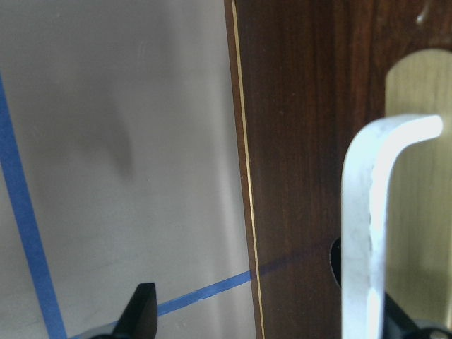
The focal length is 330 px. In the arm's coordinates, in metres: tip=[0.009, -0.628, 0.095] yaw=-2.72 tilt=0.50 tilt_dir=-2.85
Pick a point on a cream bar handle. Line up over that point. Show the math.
Cream bar handle: at (364, 233)
Spot straight below the gripper: (182, 227)
Error right in the picture ≈ 0.011 m
Error up in the picture ≈ 0.043 m
Picture right, in the arm's axes = (cos(yaw), sin(yaw)) = (cos(-2.72), sin(-2.72)) = (-0.912, -0.409)
Picture up, in the arm's axes = (-sin(yaw), cos(yaw)) = (0.409, -0.912)
Move = error right · picture right + error up · picture up = 0.011 · (-0.912, -0.409) + 0.043 · (0.409, -0.912) = (0.008, -0.044) m
New position = tip + move = (0.009, -0.628) + (0.008, -0.044) = (0.017, -0.672) m
Length of the move = √(0.008² + (-0.044)²) = 0.045 m
Lined up to begin with (within 0.02 m)? 0.045 ≥ 0.02, so no
